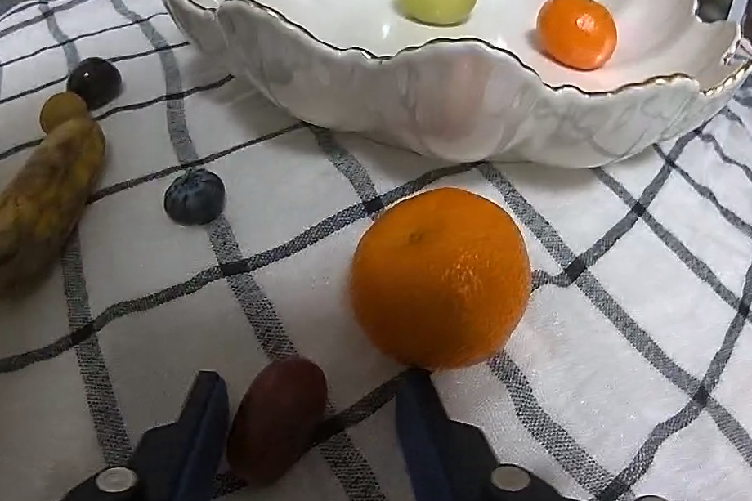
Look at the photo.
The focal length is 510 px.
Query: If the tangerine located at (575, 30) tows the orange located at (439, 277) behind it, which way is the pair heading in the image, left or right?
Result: right
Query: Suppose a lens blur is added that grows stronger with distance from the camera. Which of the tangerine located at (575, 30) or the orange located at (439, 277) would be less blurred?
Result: the orange
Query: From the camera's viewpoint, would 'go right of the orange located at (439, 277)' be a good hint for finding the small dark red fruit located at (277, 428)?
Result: no
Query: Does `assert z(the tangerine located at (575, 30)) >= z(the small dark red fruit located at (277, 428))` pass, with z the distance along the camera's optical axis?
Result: yes
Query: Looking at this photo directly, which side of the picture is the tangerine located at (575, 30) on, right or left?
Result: right
